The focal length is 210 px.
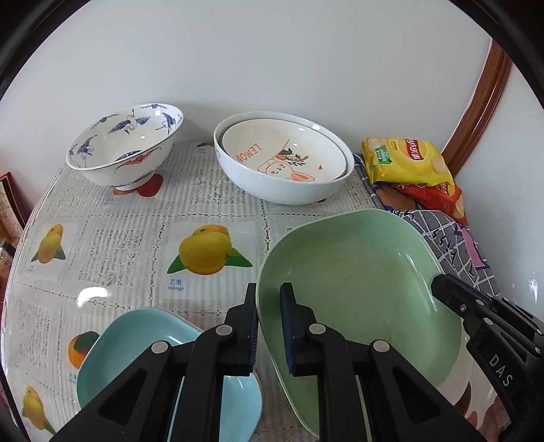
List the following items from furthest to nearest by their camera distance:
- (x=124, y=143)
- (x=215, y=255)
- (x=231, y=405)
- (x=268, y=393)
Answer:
(x=124, y=143)
(x=215, y=255)
(x=268, y=393)
(x=231, y=405)

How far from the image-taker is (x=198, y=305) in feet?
0.61

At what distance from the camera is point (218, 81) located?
0.887 ft

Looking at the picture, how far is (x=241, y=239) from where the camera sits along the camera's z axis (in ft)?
0.76

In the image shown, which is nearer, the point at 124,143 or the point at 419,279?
the point at 419,279

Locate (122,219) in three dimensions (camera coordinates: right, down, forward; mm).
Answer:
(-188, -22, 222)

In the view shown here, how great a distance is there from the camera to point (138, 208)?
0.24 metres

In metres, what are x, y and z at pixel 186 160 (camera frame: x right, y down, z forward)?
(-0.135, -0.124, 0.308)

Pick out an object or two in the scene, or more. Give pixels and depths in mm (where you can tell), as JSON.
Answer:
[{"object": "light blue plate", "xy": [143, 343]}, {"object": "green square plate", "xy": [360, 282], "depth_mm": 146}, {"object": "blue-and-white bowl", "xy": [126, 150], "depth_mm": 269}, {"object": "table", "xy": [119, 238], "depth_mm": 206}]

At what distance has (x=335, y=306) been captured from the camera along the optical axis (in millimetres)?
137

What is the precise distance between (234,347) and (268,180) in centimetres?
17.1

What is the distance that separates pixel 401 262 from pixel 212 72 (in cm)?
36.9

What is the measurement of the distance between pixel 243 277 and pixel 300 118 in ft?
0.93

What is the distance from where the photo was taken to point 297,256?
0.14 metres

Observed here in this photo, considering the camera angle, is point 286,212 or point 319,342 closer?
point 319,342

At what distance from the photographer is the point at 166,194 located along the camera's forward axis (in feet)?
0.85

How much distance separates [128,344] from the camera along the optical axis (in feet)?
0.44

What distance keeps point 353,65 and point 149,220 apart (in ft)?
1.38
